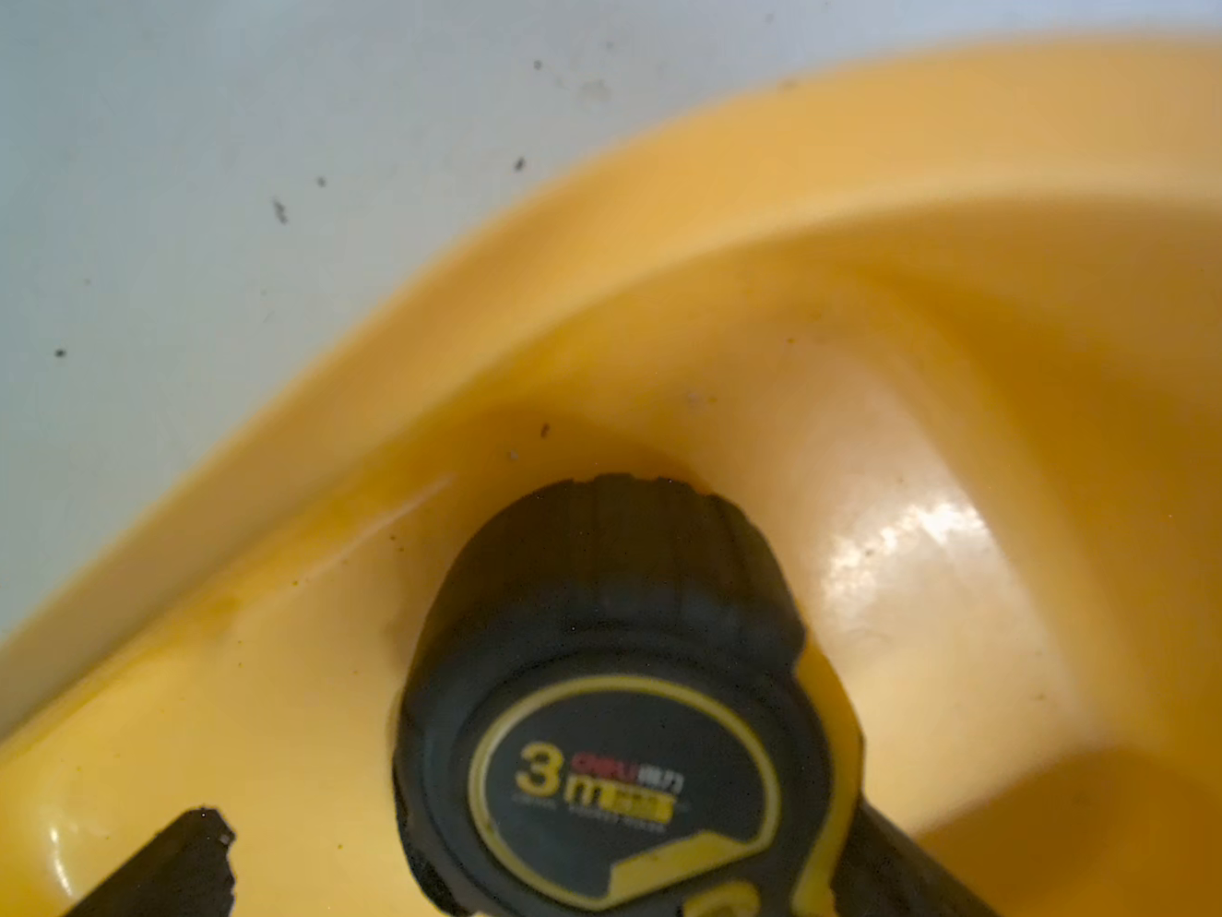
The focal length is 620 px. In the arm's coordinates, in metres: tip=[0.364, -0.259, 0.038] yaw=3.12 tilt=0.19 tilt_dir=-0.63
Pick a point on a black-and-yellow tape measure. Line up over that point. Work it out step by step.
Black-and-yellow tape measure: at (614, 732)
Spot straight below the gripper: (530, 836)
Gap right in the picture ~ 0.011 m
Gap up in the picture ~ 0.026 m
Picture right, in the arm's axes = (cos(yaw), sin(yaw)) = (cos(3.12), sin(3.12)) = (-1.000, 0.022)
Picture up, in the arm's axes = (-sin(yaw), cos(yaw)) = (-0.022, -1.000)
Move = gap right * picture right + gap up * picture up = 0.011 * (-1.000, 0.022) + 0.026 * (-0.022, -1.000) = (-0.012, -0.026) m
Target = tip + move = (0.364, -0.259) + (-0.012, -0.026) = (0.352, -0.285) m
Length of the move = sqrt((-0.012)**2 + (-0.026)**2) = 0.029 m
Lined up before the move (within 0.02 m)? 0.029 >= 0.02, so no
